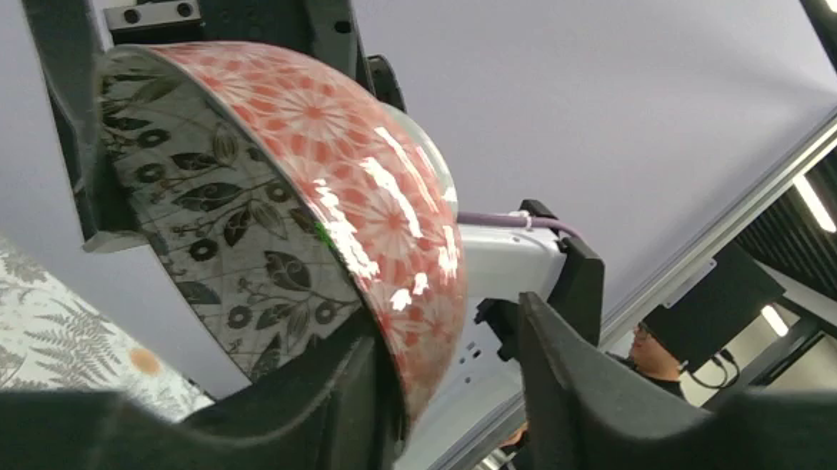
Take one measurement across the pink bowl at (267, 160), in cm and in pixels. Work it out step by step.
Real size ≈ 9.2 cm
Edge pixels: (184, 44), (425, 405)
Size in the image = √((425 - 184)² + (405 - 44)²) = 434 px
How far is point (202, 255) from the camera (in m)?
0.189
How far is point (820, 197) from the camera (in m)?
3.534
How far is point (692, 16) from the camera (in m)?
0.830
